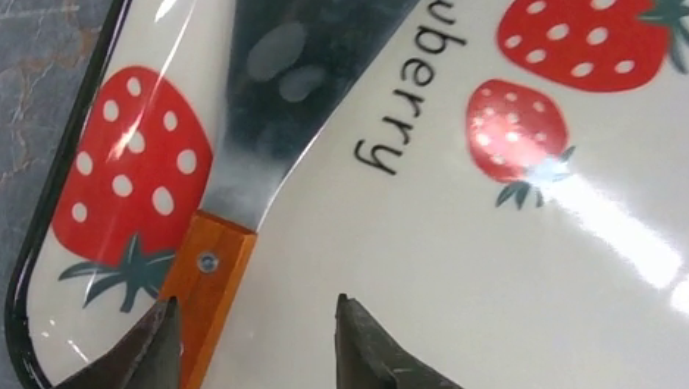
The scraper at 297,30 sits 9 inches from the camera.
The depth at the surface at 487,328 is 9 inches.
From the viewpoint of this photo, the surface at 319,300 is 9 inches away.
The camera sees the surface at 168,121 at a depth of 9 inches.
The distance from the camera to the surface at 100,331 is 9 inches.
Along the camera's viewing axis, the surface at 441,75 is 9 inches out.
distance from the surface at 168,121 to the surface at 487,328 is roughly 5 inches
